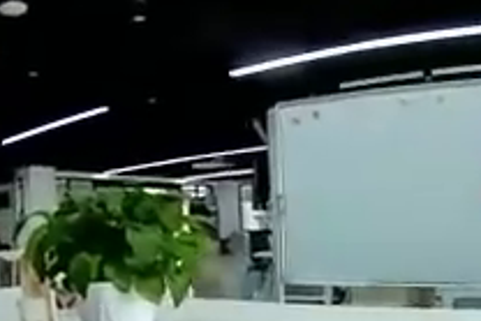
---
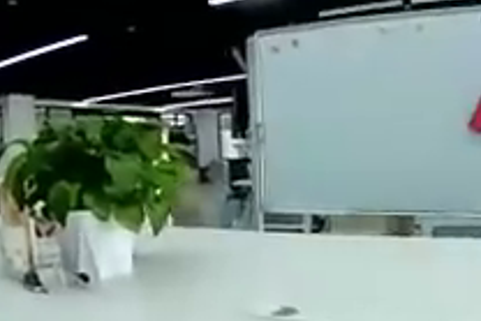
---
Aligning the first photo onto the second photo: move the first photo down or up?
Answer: up
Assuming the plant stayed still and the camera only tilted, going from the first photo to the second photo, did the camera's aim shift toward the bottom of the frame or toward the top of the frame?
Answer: toward the bottom of the frame
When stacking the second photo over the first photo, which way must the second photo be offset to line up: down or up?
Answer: down
